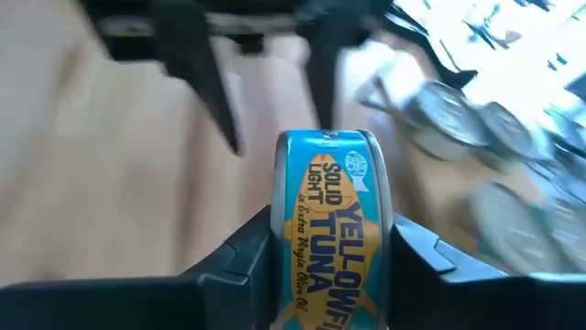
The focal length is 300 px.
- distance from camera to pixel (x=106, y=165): 0.21 m
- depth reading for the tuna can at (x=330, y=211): 0.08 m
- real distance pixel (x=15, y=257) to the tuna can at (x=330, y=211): 0.19 m
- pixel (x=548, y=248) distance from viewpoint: 0.24 m
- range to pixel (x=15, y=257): 0.16 m
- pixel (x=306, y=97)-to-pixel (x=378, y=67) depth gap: 0.11 m
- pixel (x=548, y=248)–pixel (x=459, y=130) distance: 0.12 m
